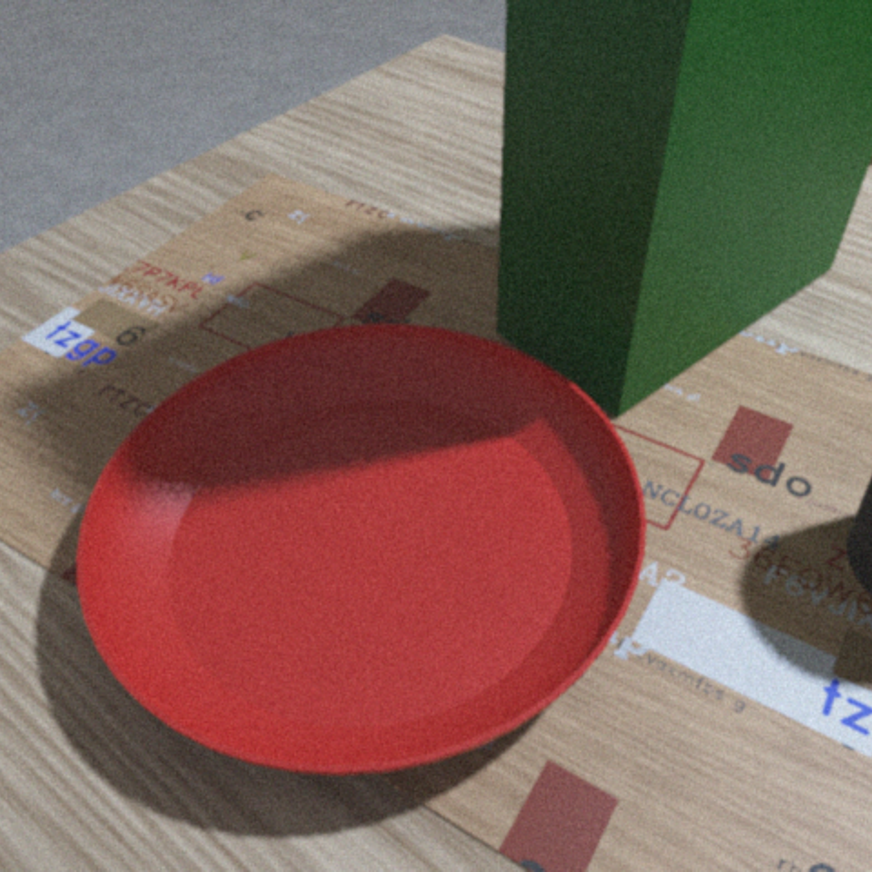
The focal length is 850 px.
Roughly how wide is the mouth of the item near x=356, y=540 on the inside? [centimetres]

17 centimeters

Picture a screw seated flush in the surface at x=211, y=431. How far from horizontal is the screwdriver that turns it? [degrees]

53°

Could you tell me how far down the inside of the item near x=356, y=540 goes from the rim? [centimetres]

2 centimeters

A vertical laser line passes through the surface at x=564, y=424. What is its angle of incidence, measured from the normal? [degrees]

45°

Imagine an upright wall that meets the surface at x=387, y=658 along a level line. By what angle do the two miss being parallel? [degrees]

90°

